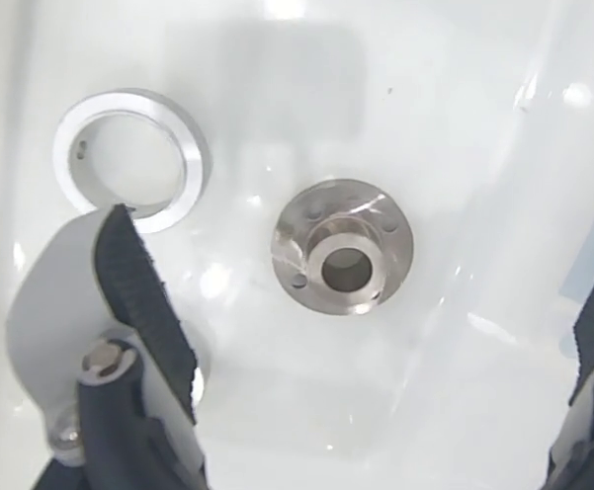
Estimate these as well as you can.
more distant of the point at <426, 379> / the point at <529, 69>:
The point at <426, 379>
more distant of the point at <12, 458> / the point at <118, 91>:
The point at <12, 458>
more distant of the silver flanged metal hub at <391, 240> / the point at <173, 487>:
The silver flanged metal hub at <391, 240>
